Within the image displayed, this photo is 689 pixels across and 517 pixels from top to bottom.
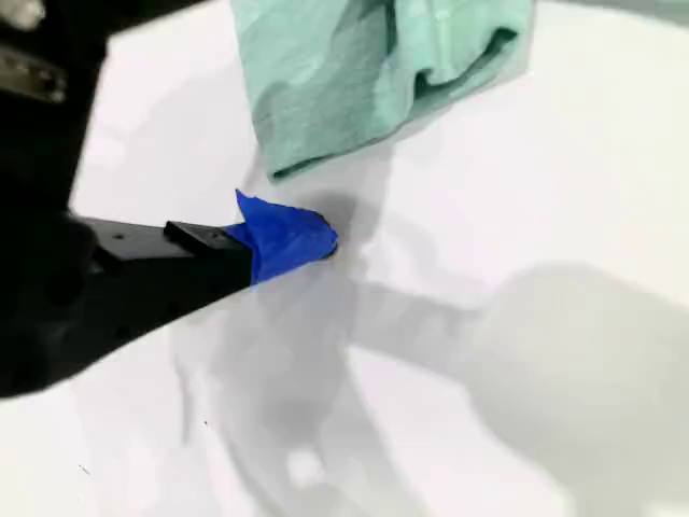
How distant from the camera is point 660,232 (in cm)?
6.8

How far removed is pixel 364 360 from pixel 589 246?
54 millimetres

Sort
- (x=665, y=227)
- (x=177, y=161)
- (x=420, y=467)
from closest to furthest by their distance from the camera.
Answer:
(x=665, y=227) → (x=420, y=467) → (x=177, y=161)

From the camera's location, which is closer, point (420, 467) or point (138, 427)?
point (420, 467)

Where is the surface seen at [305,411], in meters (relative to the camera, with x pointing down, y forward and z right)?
(0.039, 0.113, -0.011)

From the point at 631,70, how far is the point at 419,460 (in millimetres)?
86

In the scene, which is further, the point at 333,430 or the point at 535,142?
the point at 333,430

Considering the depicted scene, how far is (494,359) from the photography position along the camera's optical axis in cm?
8.5

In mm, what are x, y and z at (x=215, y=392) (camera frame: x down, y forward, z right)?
(40, 131, -41)

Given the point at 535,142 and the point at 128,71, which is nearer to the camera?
the point at 535,142

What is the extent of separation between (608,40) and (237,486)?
144mm

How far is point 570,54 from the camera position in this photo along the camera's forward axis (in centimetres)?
7.2

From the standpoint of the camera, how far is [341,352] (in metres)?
0.104

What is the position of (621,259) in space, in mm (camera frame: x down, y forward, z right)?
(-1, 72, 47)

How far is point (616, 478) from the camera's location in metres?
0.075

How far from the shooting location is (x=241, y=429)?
126 mm

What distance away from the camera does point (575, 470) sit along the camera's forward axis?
3.08 inches

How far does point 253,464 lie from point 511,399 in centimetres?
8.0

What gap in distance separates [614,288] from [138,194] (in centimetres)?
14.0

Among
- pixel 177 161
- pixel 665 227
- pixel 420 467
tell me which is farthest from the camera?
pixel 177 161

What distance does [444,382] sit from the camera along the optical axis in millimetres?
91

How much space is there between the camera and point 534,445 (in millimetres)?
82

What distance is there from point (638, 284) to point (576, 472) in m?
0.037
